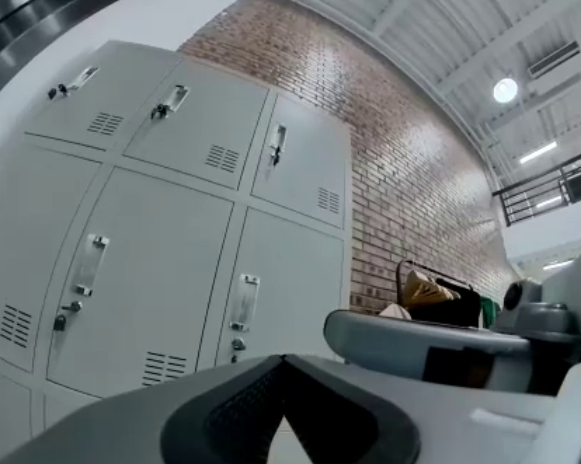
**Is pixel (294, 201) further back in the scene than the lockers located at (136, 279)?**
Yes

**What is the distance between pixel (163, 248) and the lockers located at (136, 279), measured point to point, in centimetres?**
7.2 centimetres

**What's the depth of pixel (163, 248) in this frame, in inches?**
13.5 inches

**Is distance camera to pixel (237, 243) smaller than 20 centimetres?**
No

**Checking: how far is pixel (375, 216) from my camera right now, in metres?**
1.311 metres

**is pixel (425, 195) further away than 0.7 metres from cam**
Yes

